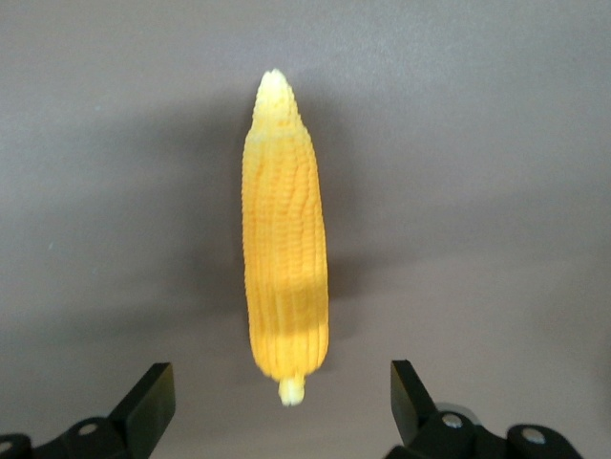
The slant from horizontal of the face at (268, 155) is 12°.
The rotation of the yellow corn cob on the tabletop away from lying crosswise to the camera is 89°.
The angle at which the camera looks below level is 71°.
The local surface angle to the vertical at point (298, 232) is 65°.
